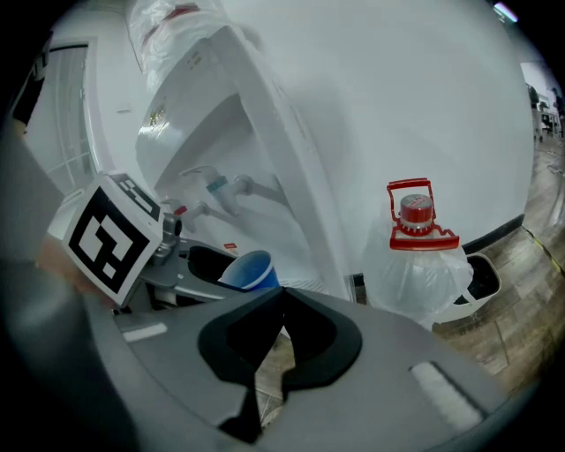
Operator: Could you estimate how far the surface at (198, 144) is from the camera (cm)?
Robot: 13.6 cm
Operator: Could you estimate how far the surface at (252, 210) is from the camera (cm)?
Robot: 20.1 cm
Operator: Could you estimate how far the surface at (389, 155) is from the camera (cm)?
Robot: 28.7 cm
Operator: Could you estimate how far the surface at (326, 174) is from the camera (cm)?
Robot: 36.3 cm
